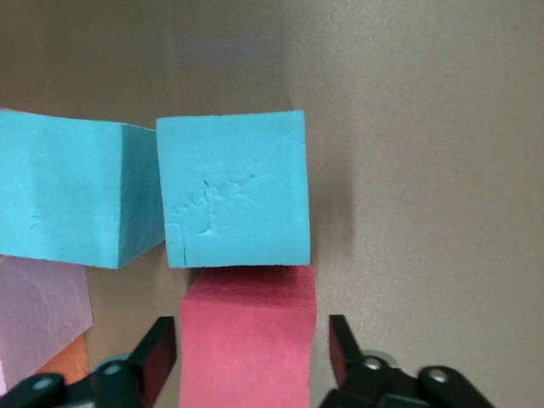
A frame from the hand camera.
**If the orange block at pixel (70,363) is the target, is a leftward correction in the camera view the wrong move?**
No.

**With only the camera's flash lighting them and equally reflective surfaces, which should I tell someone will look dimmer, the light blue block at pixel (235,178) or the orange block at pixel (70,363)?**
The orange block.

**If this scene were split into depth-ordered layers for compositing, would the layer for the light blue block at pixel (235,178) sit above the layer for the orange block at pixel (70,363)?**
Yes.

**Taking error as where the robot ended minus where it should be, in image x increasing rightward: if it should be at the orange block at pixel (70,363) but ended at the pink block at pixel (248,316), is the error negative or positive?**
Positive.

